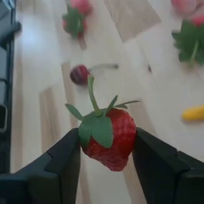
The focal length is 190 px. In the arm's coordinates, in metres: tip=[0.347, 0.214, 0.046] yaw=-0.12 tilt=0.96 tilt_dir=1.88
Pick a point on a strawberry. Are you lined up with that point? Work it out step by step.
Strawberry: at (109, 139)
Where the gripper would land if lowered straight down: (106, 134)
Error right in the image ≈ 0.009 m
Error up in the image ≈ -0.009 m
Image right, in the arm's axes = (cos(yaw), sin(yaw)) = (cos(-0.12), sin(-0.12)) = (0.993, -0.120)
Image up, in the arm's axes = (-sin(yaw), cos(yaw)) = (0.120, 0.993)
Move = error right × image right + error up × image up = 0.009 × (0.993, -0.120) + (-0.009) × (0.120, 0.993) = (0.008, -0.010) m
Goal = tip + move = (0.347, 0.214) + (0.008, -0.010) = (0.355, 0.204) m
Distance to move = √(0.008² + (-0.010)²) = 0.013 m
Lined up (within 0.02 m)? 0.013 < 0.02, so yes
